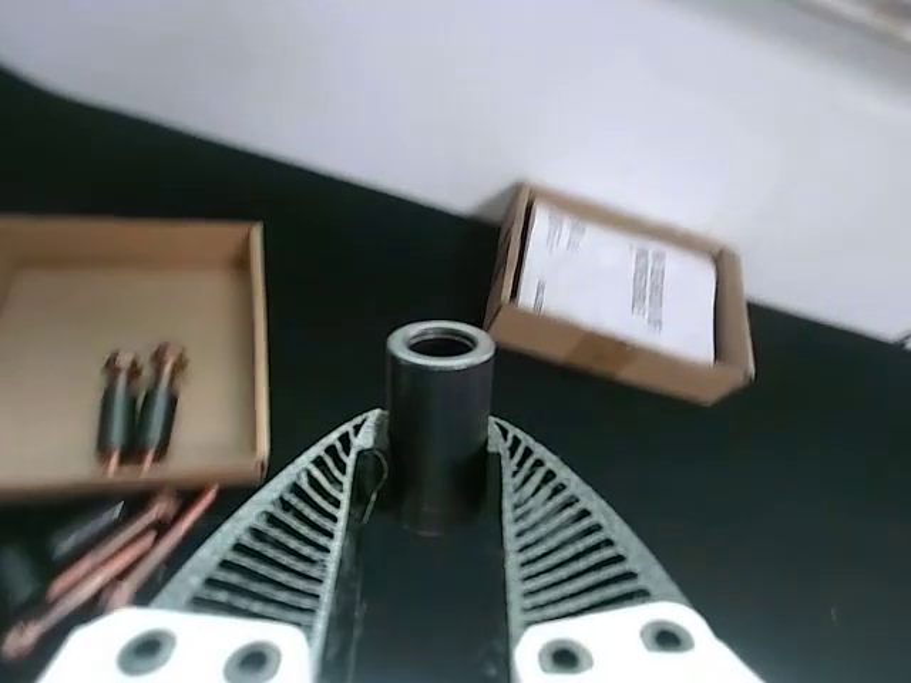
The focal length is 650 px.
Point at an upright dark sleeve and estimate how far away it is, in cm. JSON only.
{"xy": [437, 374], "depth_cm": 11.5}
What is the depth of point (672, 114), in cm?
41.4
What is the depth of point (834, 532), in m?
0.448
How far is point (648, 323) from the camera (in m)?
0.458
